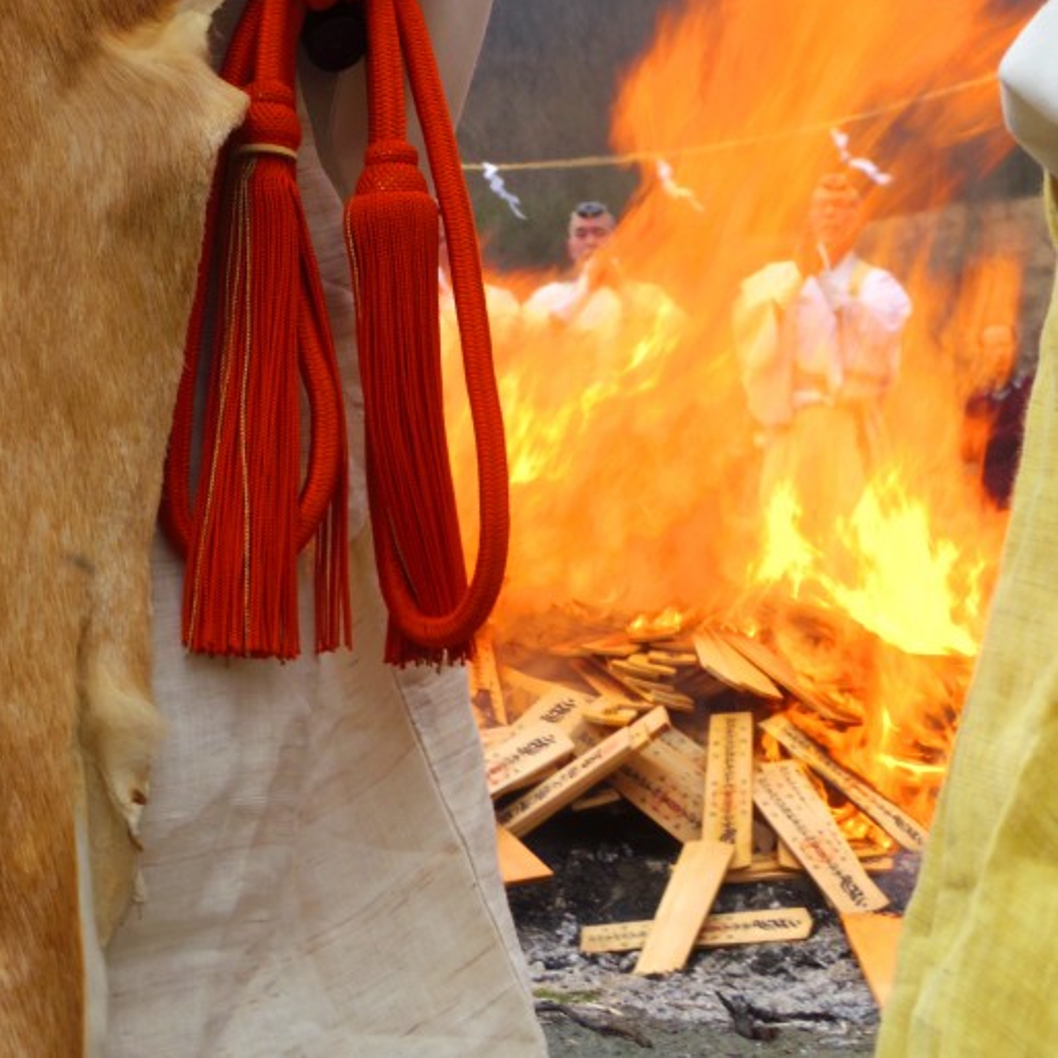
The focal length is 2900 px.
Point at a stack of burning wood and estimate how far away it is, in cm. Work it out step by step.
Pixel: (696, 783)
Edge pixels: (474, 667), (894, 919)
Size in pixels = √((894 - 474)² + (919 - 667)²) = 490 px
Actual size ≈ 65.0 cm
Depth = focal length · actual size / size in pixels = 2900 · 65.0 / 490 = 384.7 cm
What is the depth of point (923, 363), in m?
4.520
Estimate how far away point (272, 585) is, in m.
1.922
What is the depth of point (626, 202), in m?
4.720
